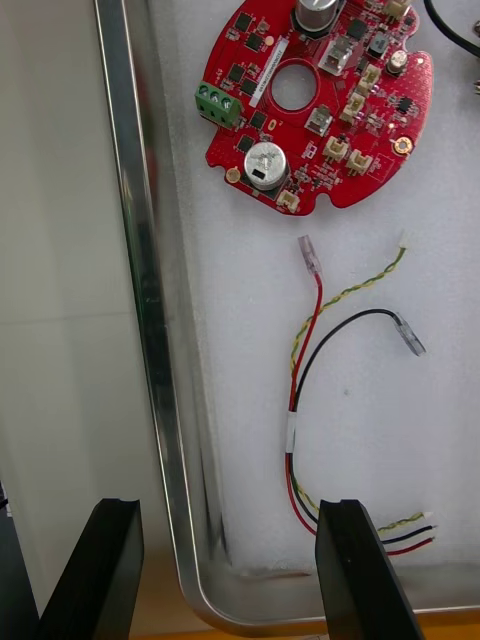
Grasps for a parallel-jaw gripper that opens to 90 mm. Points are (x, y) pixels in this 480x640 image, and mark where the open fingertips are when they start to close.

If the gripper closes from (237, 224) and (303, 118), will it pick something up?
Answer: Yes

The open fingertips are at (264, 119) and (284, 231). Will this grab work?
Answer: Yes

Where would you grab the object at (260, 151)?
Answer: [[225, 194], [314, 167]]

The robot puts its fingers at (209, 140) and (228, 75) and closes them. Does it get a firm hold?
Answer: Yes

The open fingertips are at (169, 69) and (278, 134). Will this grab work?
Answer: No

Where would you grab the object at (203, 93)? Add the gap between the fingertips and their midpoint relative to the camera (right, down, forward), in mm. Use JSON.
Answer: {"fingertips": [[204, 146], [235, 69]], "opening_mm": 32, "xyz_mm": [-5, -86, 160]}

